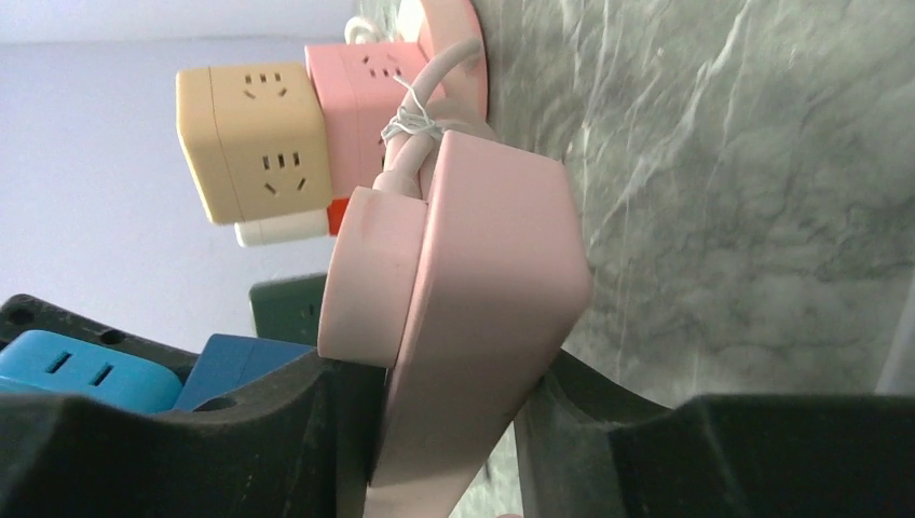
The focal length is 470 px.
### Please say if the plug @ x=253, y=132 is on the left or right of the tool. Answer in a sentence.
In this image, the plug @ x=253, y=132 sits on the gripper's left.

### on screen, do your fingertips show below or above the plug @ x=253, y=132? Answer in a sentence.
In the frame, the fingertips are below the plug @ x=253, y=132.

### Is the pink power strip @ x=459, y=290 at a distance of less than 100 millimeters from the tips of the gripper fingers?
yep

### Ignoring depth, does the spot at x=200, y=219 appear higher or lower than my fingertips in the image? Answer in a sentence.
The spot at x=200, y=219 is higher in the image.

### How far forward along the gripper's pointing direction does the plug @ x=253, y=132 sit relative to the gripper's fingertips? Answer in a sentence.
Measured along the approach axis, the fingertips are short of the plug @ x=253, y=132 by 8.6 centimeters.

